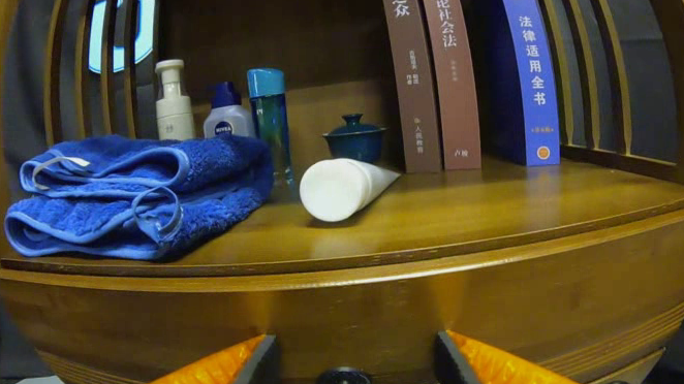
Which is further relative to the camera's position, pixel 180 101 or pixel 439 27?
pixel 180 101

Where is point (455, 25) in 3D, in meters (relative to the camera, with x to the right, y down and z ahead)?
(0.112, -0.195, 0.290)

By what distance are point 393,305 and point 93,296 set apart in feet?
0.506

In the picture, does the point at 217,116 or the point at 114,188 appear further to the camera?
the point at 217,116

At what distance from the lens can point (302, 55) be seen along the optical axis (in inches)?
17.90

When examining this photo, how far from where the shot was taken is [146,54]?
0.407 m

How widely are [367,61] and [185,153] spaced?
1.173 ft

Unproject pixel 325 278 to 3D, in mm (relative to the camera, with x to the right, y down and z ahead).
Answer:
(-7, 40, 134)

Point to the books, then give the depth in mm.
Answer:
[456,66], 302 mm

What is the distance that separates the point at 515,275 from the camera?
0.413 feet

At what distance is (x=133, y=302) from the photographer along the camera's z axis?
134 millimetres

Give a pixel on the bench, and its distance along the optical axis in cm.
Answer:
(473, 216), 17.6 cm

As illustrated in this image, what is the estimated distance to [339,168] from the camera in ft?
0.599

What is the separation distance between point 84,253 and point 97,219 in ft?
0.116

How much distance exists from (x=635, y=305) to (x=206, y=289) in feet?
0.749

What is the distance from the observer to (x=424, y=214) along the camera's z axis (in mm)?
192

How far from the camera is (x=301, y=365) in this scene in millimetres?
136

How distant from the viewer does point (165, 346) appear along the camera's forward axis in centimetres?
13.8

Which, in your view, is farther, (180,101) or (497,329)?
(180,101)
